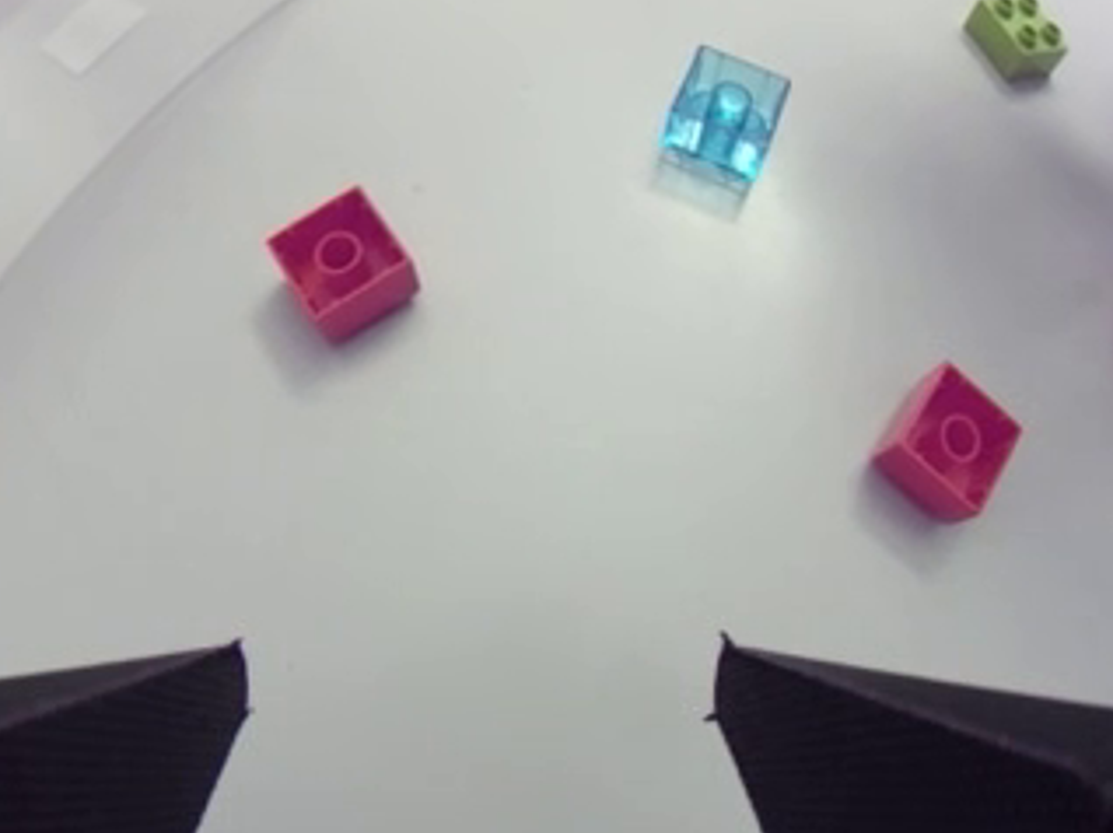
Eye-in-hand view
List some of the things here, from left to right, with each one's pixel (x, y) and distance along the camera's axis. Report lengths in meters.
1. red toy block: [341, 260], 0.220 m
2. translucent blue toy block: [722, 120], 0.216 m
3. red toy block: [950, 442], 0.198 m

